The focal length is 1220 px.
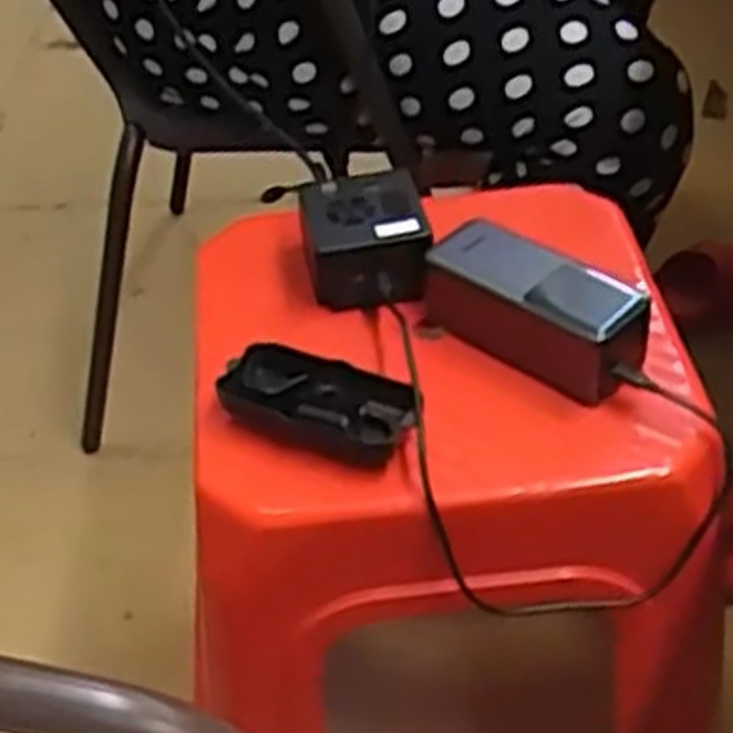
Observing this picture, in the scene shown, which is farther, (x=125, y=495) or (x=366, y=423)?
(x=125, y=495)

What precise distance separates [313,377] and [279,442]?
0.043 meters

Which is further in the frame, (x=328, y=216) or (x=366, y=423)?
(x=328, y=216)

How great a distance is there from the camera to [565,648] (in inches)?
42.39

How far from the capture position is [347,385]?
0.675m

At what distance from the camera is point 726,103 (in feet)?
6.625

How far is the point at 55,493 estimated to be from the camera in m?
1.430

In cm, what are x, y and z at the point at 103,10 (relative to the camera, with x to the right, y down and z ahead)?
(-24.6, -33.2, 114.4)

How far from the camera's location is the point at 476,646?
3.593 ft

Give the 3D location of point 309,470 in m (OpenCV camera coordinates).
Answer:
(-0.031, 0.057, 0.661)

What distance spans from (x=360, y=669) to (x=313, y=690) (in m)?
0.389

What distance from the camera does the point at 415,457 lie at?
655 mm

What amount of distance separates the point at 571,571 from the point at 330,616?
0.138 metres

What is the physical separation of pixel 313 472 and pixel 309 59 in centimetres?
50.3

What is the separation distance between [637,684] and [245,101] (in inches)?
25.61

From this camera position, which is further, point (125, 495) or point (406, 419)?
point (125, 495)

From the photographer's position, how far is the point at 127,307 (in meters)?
1.704

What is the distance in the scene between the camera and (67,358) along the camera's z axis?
150.5cm

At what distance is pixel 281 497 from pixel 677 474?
0.215 meters

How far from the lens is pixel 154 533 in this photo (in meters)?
1.414

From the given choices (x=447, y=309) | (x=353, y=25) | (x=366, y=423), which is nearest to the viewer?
(x=366, y=423)

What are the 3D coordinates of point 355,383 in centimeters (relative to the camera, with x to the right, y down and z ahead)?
(-0.6, 1.0, 67.5)

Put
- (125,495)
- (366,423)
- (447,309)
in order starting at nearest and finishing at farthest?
(366,423) < (447,309) < (125,495)
